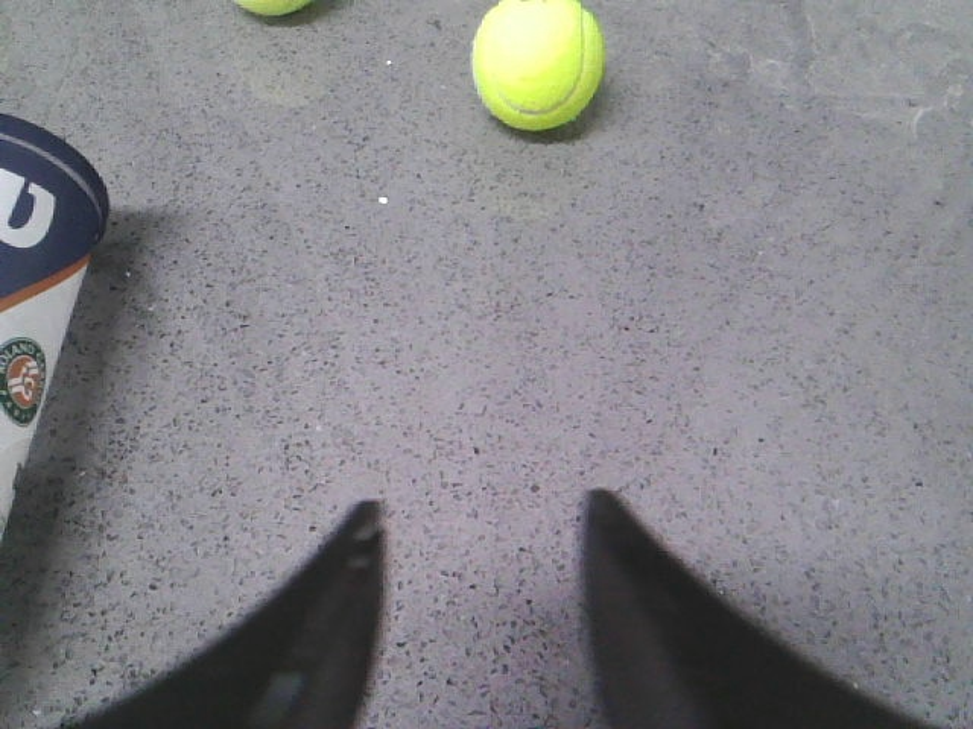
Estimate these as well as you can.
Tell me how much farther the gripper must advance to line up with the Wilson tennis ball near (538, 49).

0.288 meters in the pointing direction.

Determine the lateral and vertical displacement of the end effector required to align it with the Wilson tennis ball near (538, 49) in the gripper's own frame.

Shift 0.022 meters to the right and 0.078 meters up.

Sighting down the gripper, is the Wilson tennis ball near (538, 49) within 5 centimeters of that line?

no

